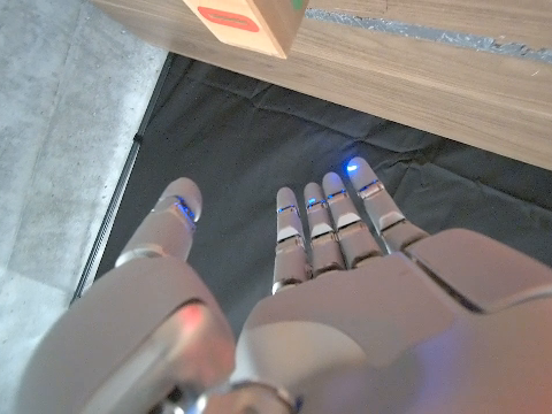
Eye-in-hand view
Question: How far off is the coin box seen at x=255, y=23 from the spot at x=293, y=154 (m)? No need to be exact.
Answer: 0.40 m

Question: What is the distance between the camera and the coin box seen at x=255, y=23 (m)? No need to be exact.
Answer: 0.22 m

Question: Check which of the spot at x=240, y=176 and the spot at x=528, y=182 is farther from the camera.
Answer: The spot at x=240, y=176

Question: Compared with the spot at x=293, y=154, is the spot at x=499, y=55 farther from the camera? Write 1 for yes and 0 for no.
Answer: 0

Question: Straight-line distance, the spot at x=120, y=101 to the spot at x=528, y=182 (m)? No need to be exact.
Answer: 1.05 m

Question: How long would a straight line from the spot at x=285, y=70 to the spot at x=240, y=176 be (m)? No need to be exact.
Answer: 0.26 m

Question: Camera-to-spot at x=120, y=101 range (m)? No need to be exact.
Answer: 0.83 m

